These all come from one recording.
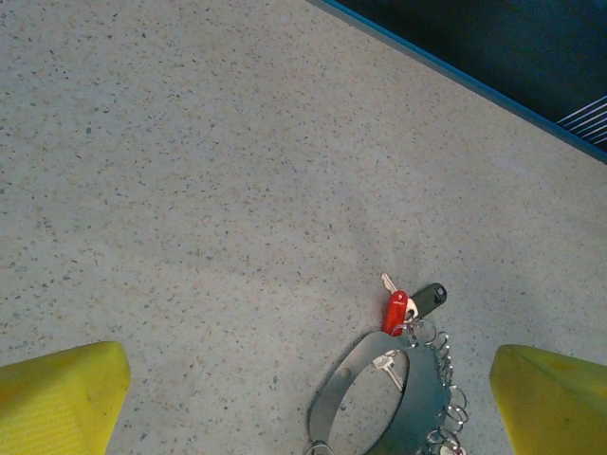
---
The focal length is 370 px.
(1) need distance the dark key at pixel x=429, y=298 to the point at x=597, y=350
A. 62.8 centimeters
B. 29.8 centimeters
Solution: B. 29.8 centimeters
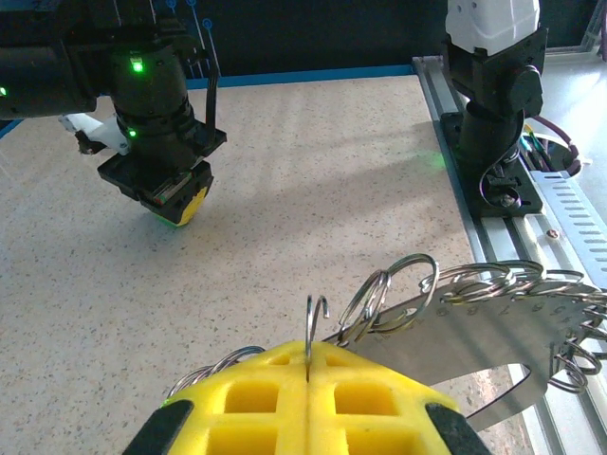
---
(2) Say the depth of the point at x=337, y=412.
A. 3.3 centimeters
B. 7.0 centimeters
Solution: B. 7.0 centimeters
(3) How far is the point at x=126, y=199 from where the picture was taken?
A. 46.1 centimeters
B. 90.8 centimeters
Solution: A. 46.1 centimeters
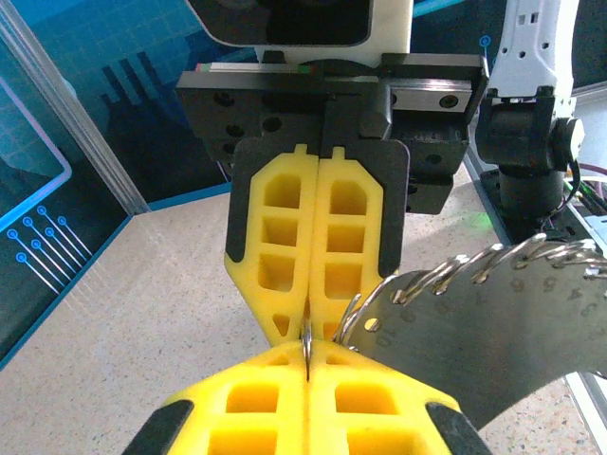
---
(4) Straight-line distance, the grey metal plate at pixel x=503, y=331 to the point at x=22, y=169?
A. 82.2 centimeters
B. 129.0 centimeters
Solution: A. 82.2 centimeters
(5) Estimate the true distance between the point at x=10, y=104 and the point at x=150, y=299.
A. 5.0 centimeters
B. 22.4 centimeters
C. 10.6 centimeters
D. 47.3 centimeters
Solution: D. 47.3 centimeters
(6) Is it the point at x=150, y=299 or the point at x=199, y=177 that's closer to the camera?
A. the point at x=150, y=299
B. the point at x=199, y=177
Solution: A. the point at x=150, y=299
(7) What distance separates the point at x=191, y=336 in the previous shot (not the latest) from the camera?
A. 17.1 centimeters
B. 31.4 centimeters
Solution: B. 31.4 centimeters
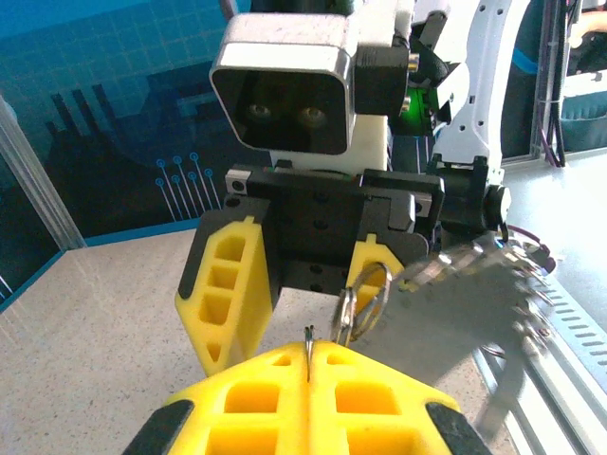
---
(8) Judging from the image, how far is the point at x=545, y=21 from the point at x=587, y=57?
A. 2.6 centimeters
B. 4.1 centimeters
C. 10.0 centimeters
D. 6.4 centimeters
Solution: C. 10.0 centimeters
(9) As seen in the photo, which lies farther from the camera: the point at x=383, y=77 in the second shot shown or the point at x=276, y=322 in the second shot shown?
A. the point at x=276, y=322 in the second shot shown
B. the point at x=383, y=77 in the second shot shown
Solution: B. the point at x=383, y=77 in the second shot shown
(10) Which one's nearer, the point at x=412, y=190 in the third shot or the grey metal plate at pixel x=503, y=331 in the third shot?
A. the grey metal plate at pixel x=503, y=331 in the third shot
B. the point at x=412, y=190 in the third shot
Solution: A. the grey metal plate at pixel x=503, y=331 in the third shot
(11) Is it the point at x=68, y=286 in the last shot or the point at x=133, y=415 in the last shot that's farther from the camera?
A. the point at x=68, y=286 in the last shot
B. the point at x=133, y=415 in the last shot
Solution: A. the point at x=68, y=286 in the last shot
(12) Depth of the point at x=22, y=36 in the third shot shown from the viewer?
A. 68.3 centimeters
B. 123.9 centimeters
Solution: A. 68.3 centimeters
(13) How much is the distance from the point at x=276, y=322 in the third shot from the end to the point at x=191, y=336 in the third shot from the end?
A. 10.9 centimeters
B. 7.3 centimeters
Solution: B. 7.3 centimeters
